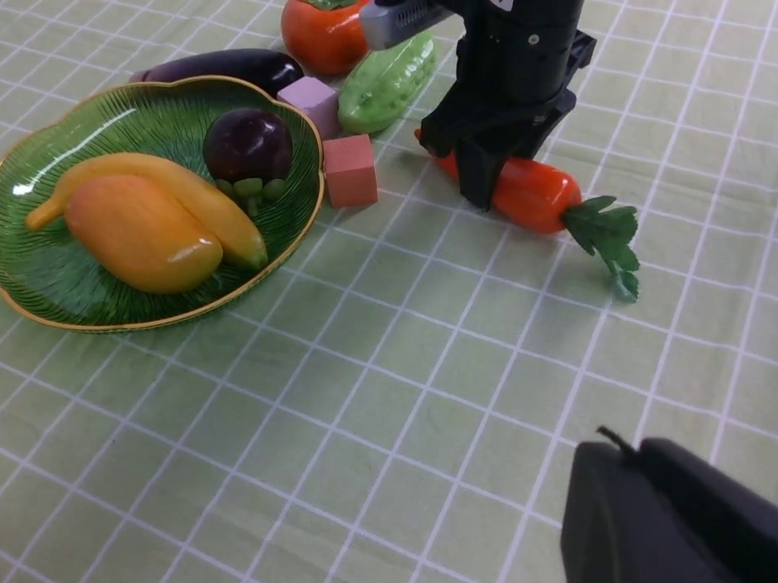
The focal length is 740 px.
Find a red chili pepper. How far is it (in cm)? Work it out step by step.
Pixel: (530, 191)
Edges: (503, 168), (636, 257)
Span in pixels = √((636 - 503)² + (257 - 168)²) = 160 px
Actual span ≈ 9.9 cm
Depth = focal length · actual span / span in pixels = 740 · 9.9 / 160 = 45.8 cm
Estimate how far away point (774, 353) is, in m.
0.43
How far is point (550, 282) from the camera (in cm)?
47.8
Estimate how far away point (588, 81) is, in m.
0.59
